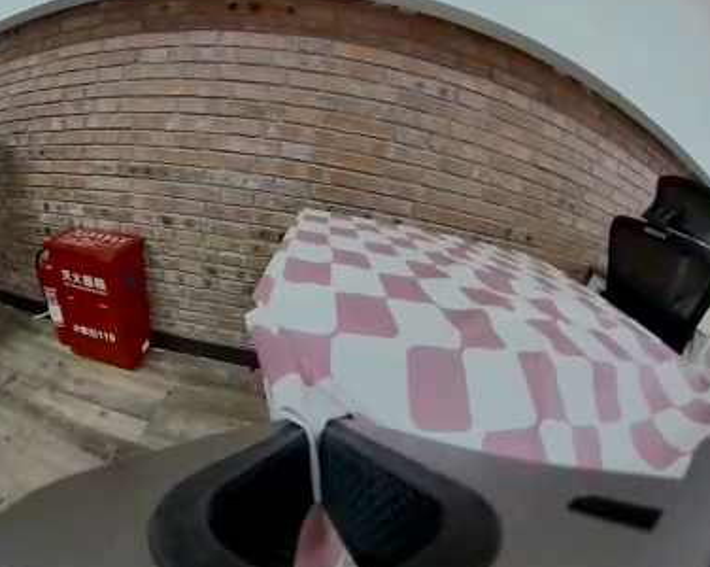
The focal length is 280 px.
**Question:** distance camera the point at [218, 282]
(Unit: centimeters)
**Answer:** 106.1 cm.

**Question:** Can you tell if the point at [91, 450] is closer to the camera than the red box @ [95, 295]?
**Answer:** Yes.

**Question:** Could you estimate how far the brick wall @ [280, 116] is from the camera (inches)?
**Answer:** 33.3 in.

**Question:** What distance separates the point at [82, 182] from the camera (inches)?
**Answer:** 32.2 in.

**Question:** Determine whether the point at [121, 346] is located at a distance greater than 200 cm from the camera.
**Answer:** No.

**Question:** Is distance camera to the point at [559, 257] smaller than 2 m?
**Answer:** Yes.

